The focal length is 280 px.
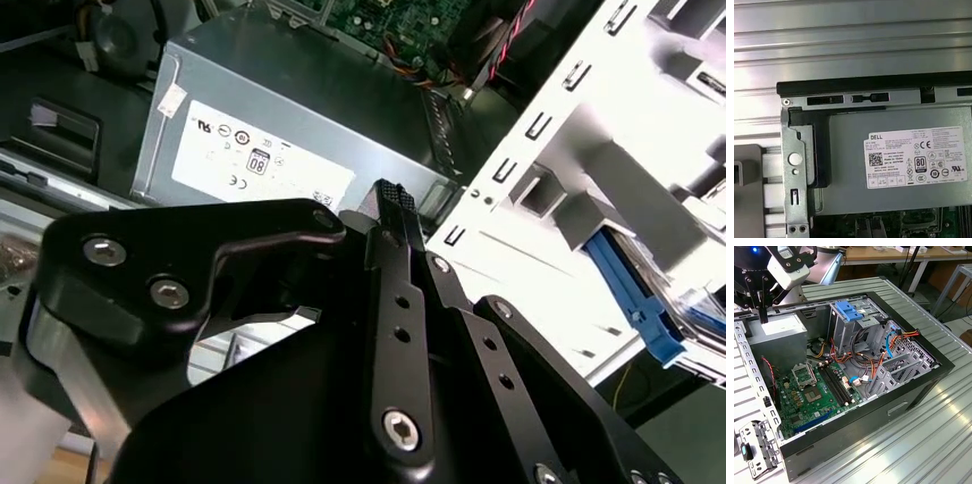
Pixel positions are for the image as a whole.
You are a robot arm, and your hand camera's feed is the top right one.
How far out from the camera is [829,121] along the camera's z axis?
0.22 meters

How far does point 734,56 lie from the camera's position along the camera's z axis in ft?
1.25

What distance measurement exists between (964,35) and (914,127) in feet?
0.76

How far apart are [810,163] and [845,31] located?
9.36 inches

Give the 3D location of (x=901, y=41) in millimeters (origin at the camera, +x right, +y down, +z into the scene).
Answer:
(66, -105, 385)

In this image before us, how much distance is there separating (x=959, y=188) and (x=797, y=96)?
0.14m

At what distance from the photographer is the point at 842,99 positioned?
0.21 metres

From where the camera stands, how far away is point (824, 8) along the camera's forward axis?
1.270 feet

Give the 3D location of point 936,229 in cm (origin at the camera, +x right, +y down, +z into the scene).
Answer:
(10.3, 13.6, 34.4)

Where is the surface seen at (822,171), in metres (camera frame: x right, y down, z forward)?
(-0.022, 0.039, 0.207)

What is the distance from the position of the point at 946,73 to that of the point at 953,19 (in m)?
0.22

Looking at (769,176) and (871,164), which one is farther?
(769,176)

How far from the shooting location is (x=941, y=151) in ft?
0.71

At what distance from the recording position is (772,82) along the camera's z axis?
0.38 metres

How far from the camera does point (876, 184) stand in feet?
0.70

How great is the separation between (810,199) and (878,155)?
0.201 ft

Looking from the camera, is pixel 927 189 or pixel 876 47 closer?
pixel 927 189

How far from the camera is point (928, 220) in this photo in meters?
0.34

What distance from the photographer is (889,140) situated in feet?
0.71

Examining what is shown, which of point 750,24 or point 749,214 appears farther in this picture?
point 750,24

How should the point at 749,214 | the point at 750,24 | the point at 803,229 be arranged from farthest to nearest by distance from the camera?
1. the point at 750,24
2. the point at 749,214
3. the point at 803,229

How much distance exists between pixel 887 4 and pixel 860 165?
0.26 metres

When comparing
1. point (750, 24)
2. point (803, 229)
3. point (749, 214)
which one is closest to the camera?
point (803, 229)
